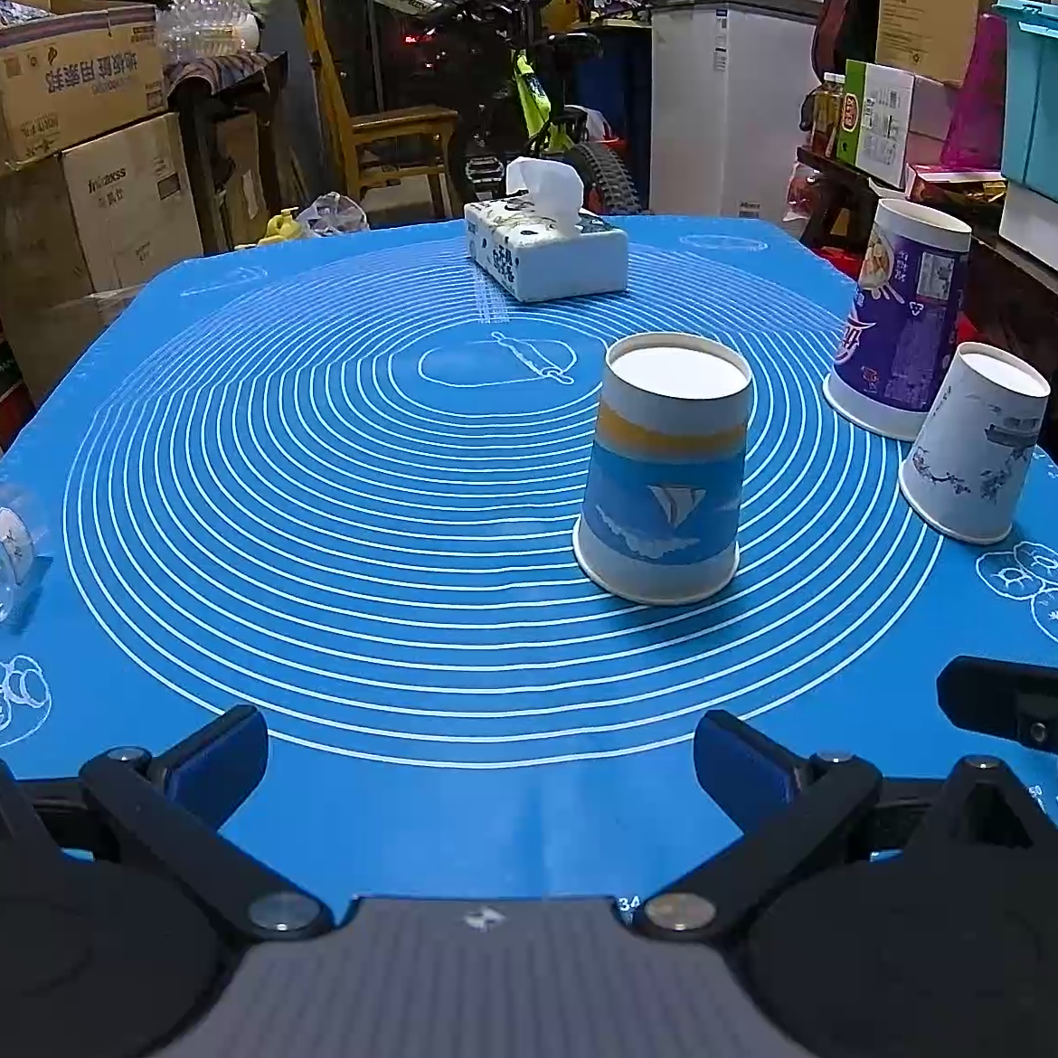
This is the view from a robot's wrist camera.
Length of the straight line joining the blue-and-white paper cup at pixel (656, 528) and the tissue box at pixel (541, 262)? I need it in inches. They're about 12 in apart.
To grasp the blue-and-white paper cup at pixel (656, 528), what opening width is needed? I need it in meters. It's about 0.05 m across.
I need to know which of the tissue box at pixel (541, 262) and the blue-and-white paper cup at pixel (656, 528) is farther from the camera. It would be the tissue box.
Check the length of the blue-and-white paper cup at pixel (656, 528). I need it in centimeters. Roughly 10 cm at its longest.
